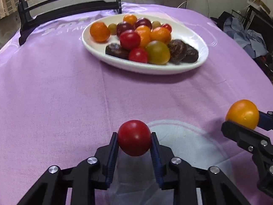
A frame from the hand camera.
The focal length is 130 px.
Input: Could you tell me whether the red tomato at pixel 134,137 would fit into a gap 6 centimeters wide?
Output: Yes.
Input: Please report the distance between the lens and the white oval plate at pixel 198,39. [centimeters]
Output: That's 23.9 centimeters.
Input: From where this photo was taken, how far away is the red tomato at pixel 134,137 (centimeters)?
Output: Maybe 10.5 centimeters.
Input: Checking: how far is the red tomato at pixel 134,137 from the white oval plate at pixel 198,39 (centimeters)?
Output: Roughly 26.4 centimeters in a straight line.
